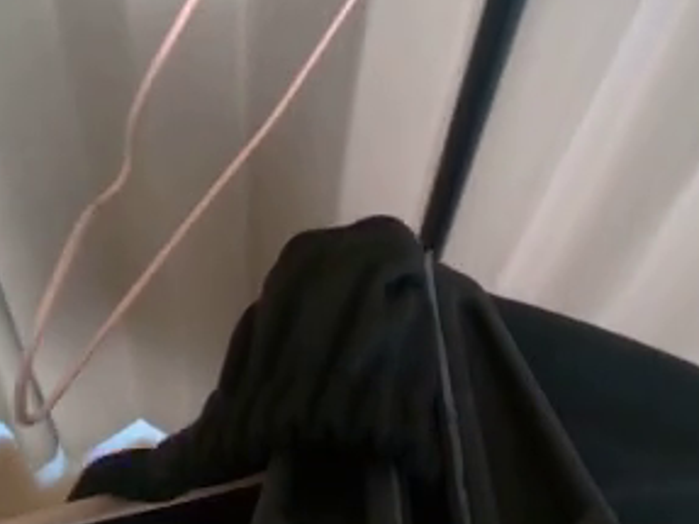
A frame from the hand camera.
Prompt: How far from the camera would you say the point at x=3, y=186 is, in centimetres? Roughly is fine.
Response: 88 centimetres

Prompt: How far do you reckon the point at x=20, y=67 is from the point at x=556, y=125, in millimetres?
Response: 539 millimetres

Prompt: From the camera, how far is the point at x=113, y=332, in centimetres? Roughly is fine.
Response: 111 centimetres

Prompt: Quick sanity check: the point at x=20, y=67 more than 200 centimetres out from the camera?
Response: No

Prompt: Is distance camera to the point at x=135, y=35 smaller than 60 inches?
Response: Yes

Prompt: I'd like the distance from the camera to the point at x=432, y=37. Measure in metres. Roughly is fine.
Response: 0.75 metres

